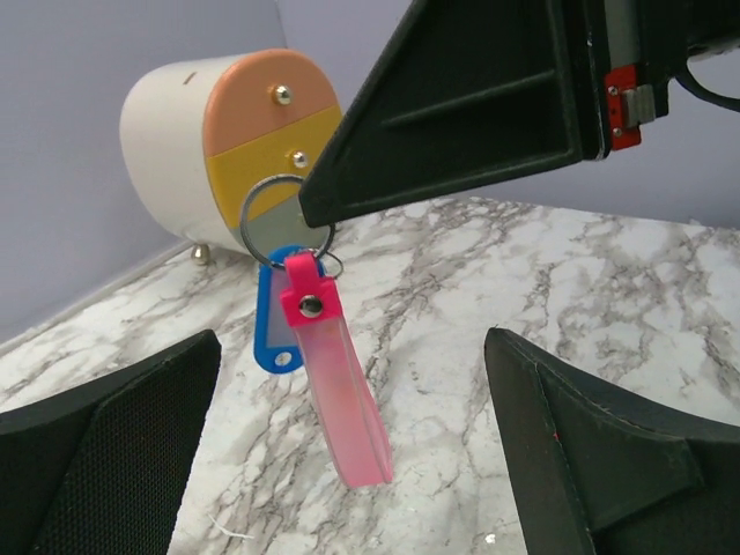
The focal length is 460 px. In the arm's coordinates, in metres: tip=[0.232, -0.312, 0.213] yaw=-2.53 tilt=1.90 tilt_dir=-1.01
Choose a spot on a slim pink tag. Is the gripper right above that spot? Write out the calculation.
Slim pink tag: at (338, 387)
Going straight down, the gripper lands at: (362, 392)
Gap right in the image ≈ -0.009 m
Gap up in the image ≈ 0.000 m
Image right, in the arm's axes = (cos(yaw), sin(yaw)) = (cos(-2.53), sin(-2.53)) = (-0.819, -0.574)
Image up, in the arm's axes = (-sin(yaw), cos(yaw)) = (0.574, -0.819)
Move = gap right × image right + gap up × image up = -0.009 × (-0.819, -0.574) + 0.000 × (0.574, -0.819) = (0.007, 0.005) m
Goal = tip + move = (0.232, -0.312) + (0.007, 0.005) = (0.239, -0.307) m
Distance to move = √(0.007² + 0.005²) = 0.009 m
Lined up (within 0.02 m)? 0.009 < 0.02, so yes
